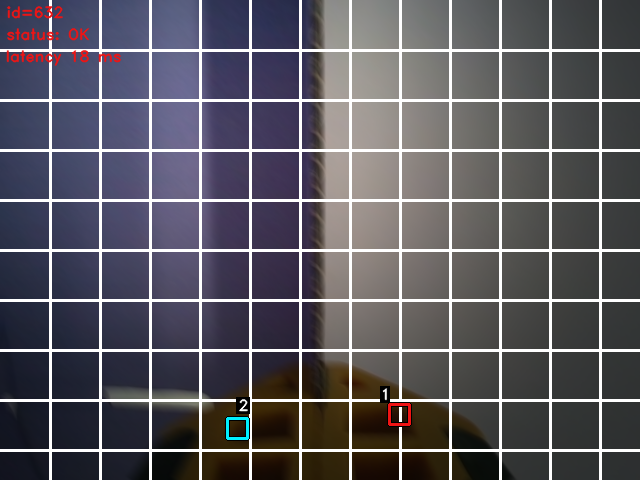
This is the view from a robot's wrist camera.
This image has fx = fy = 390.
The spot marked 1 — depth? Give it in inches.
Somewhere near 2.8 in.

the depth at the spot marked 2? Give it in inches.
The depth is 2.7 in.

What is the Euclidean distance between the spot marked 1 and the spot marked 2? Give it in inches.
That's roughly 1.2 in.

